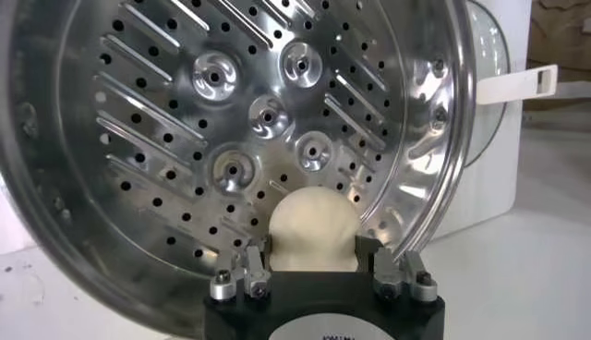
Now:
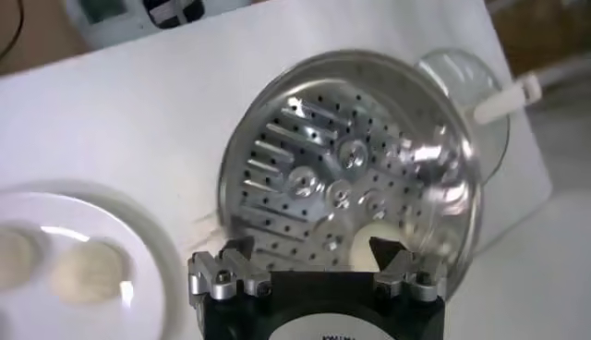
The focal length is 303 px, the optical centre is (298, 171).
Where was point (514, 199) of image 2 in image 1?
[475, 200]
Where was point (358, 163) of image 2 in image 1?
[308, 80]
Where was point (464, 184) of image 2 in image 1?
[443, 157]
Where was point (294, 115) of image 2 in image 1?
out of view
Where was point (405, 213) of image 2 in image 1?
[353, 176]
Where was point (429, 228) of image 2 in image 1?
[376, 201]
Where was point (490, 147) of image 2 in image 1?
[473, 136]
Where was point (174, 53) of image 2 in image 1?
out of view
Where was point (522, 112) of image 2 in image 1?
[520, 108]
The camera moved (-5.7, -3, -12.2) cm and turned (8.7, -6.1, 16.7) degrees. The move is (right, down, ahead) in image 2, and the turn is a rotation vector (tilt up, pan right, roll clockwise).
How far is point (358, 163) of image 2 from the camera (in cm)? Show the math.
Same point in image 1: (308, 80)
Lens distortion: small
Without the rotation = (308, 80) rotated by (-8.7, 6.1, -16.7) degrees = (320, 124)
Shift in y = 124 − 163 = -39 px
Pixels from centre = 124 − 171 = -47 px
Depth = (focal length × move down − pixels from centre × move ahead) / shift = (303 × (-3) − (-47) × (-12.2)) / (-39) = (-909 − 573.4) / (-39) = -1482.4 / (-39) = 38.0 cm
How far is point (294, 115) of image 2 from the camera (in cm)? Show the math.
Same point in image 1: out of view, so can't triangulate
Estimated depth ≈ 36.0 cm
